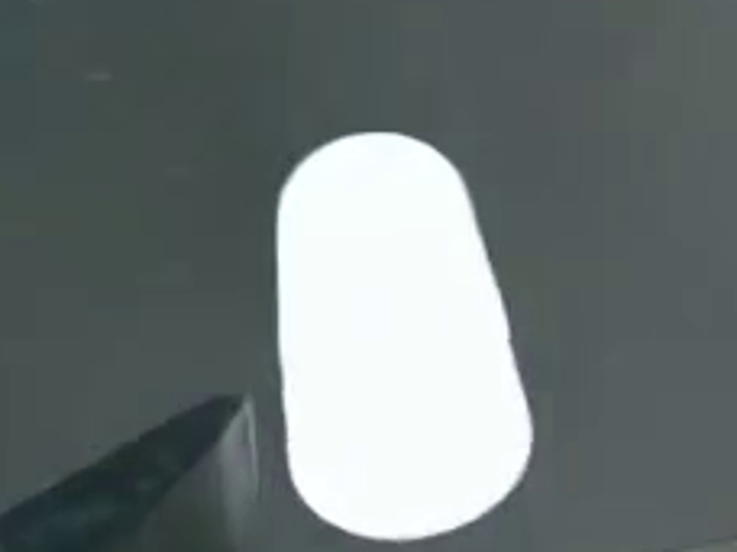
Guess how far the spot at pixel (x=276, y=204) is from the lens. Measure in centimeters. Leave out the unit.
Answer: 18.8
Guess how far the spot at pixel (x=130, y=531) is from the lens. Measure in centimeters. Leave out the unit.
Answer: 7.7
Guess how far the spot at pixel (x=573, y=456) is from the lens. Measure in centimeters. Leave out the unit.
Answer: 23.4
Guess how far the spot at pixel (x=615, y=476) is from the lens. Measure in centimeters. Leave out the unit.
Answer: 23.9
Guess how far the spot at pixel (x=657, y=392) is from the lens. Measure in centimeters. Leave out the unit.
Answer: 22.5
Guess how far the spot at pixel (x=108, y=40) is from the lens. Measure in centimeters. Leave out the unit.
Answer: 16.8
